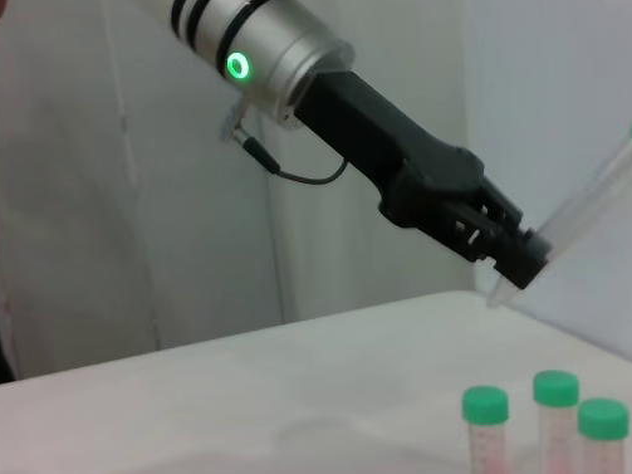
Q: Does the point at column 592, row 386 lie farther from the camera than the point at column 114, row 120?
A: no
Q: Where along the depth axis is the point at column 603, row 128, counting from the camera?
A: 0.64 m
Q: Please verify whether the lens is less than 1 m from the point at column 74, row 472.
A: yes
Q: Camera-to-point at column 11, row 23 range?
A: 1.65 m
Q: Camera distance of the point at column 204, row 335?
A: 1.95 m
